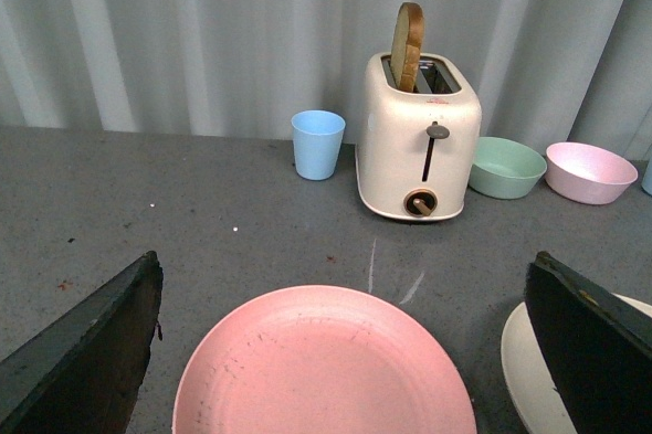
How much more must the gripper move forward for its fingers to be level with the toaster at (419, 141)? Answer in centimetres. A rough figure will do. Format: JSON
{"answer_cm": 38}
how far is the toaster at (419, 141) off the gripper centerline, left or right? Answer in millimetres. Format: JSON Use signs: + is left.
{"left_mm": -126}
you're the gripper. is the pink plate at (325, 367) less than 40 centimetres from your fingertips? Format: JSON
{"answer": true}
